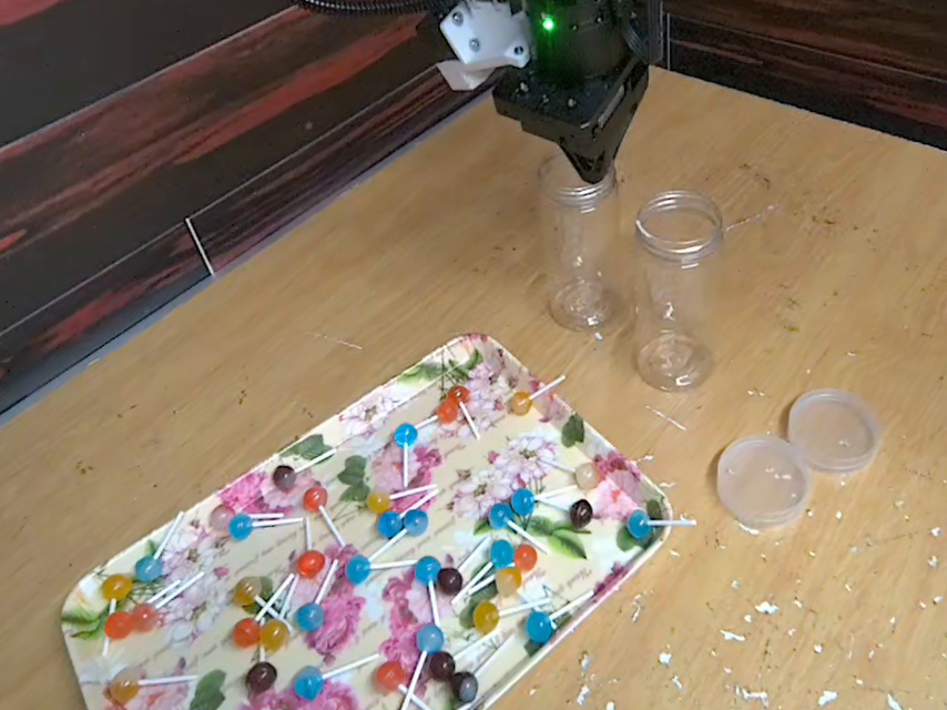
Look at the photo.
The displacement taking the flowered tray at 144,635 to the translucent lid at 765,482, expressed in the camera's left/right, up/down and forward/back, is 14 in right, 3 in up and 2 in forward.
In this shot, the vertical image direction of the translucent lid with respect to the jar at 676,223 is down.
Left/right direction to push the flowered tray at 144,635 to the jar: right.
